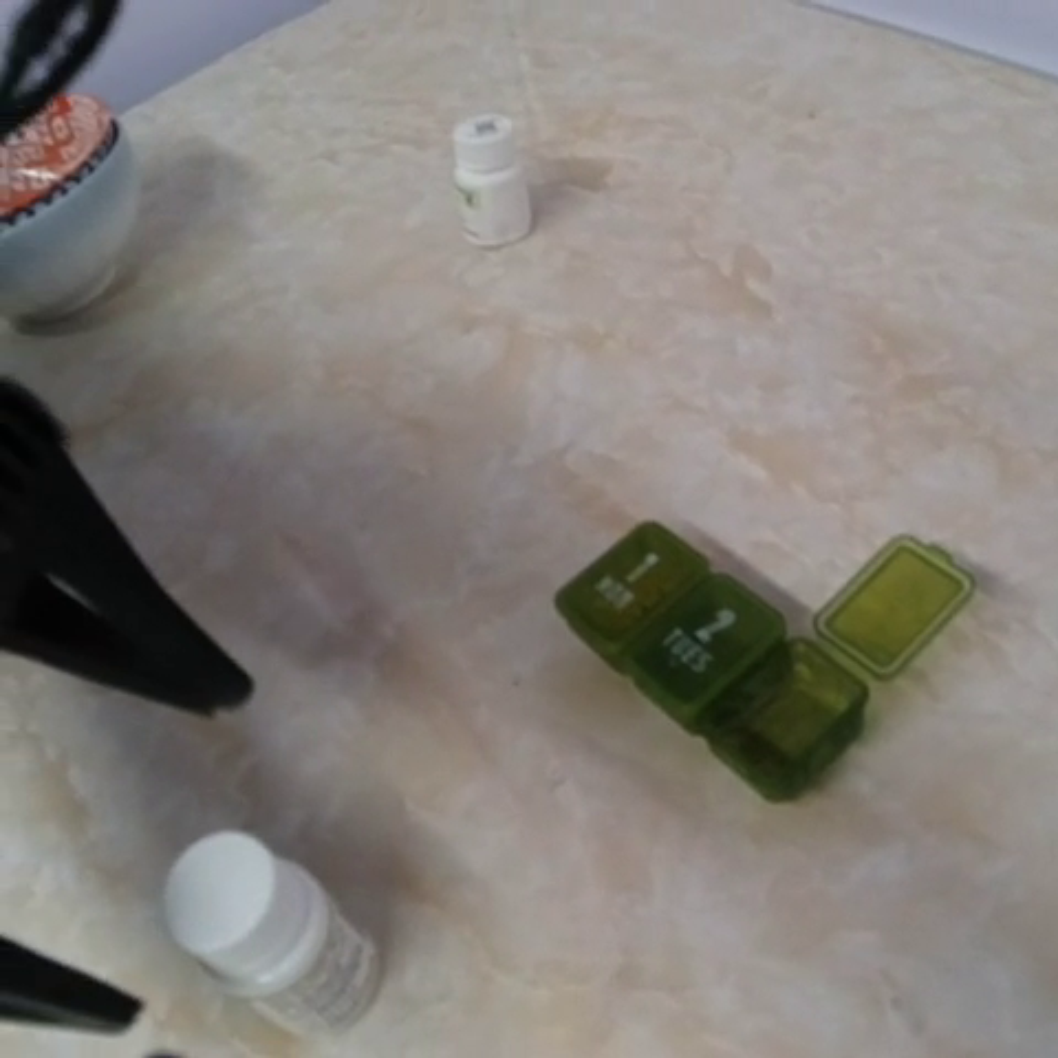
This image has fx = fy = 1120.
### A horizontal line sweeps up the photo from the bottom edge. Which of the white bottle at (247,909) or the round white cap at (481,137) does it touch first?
the white bottle

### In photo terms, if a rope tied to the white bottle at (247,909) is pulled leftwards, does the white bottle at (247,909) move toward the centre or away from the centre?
away from the centre

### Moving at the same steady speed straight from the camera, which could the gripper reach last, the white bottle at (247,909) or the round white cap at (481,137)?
the round white cap

